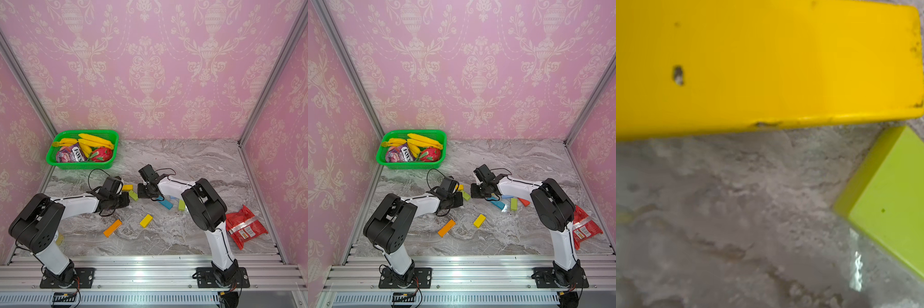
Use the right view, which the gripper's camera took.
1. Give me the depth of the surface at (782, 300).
Approximately 90 millimetres
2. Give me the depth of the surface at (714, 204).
Approximately 88 millimetres
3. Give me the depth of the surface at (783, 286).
Approximately 90 millimetres
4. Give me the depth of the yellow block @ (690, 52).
Approximately 73 millimetres
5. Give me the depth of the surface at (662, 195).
Approximately 87 millimetres
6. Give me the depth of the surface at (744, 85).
Approximately 74 millimetres
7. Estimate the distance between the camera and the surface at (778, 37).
Approximately 75 millimetres
